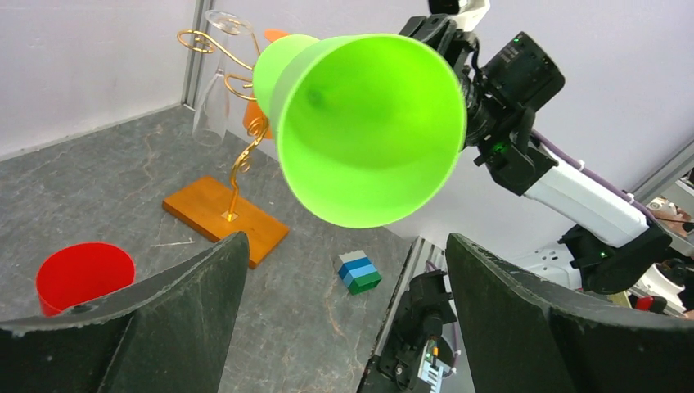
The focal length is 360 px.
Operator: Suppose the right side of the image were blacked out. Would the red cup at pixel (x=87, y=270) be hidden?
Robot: no
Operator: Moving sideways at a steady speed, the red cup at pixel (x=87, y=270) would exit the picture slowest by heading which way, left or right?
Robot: right
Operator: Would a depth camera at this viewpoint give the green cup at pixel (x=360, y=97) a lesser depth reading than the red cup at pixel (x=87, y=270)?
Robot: yes
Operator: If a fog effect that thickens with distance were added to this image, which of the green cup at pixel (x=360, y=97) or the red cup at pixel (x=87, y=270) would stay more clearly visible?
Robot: the green cup
